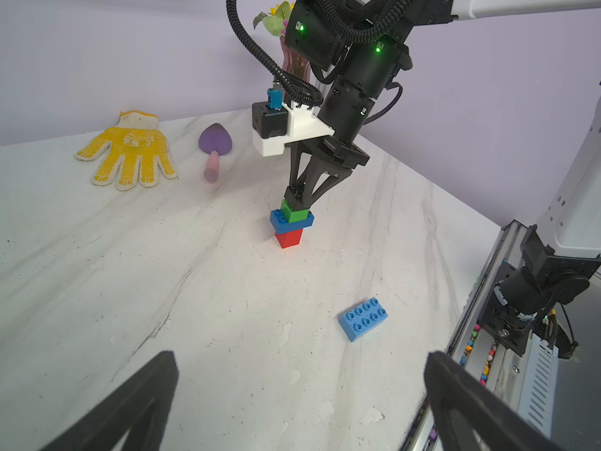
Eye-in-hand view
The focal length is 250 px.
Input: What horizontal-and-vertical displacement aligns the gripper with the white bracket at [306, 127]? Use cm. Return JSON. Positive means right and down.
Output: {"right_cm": 0.1, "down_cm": -4.8}
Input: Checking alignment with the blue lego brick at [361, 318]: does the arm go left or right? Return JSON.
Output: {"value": "right"}
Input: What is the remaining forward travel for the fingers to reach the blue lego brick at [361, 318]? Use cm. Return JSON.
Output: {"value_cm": 19.5}
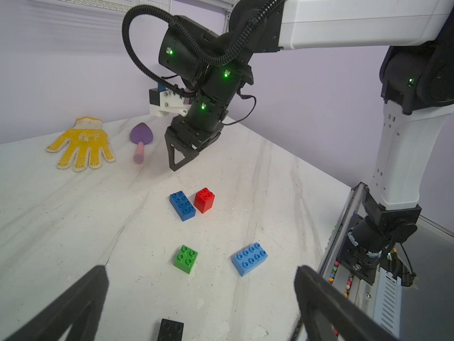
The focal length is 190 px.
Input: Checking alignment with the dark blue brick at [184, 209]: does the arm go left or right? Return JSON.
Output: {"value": "left"}
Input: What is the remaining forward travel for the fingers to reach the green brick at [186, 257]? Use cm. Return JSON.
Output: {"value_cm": 17.4}
